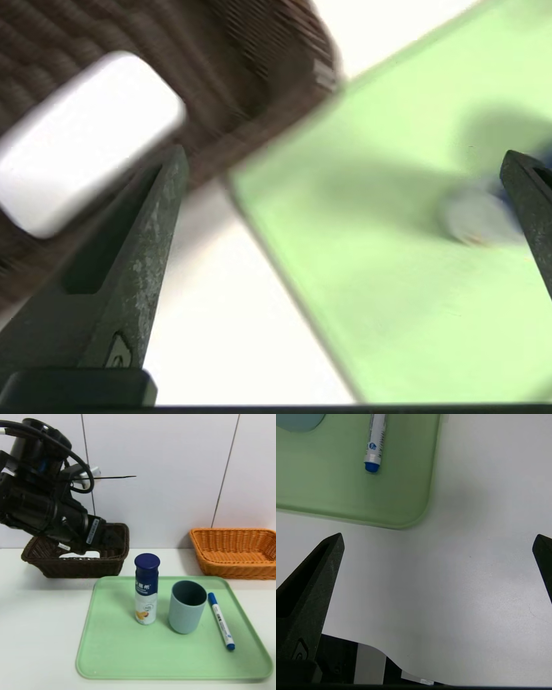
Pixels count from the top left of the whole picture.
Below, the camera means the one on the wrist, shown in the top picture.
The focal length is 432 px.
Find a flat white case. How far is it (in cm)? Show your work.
Position in the image: (83, 140)
Edges: (1, 208), (159, 77)
Apparent size = sqrt((159 - 1)^2 + (208 - 77)^2) = 205 px
Actual size ≈ 13.2 cm
Distance = focal length * actual size / apparent size = 432 * 13.2 / 205 = 27.8 cm
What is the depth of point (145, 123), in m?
0.29
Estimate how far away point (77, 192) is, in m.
0.28
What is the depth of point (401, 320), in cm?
30.8
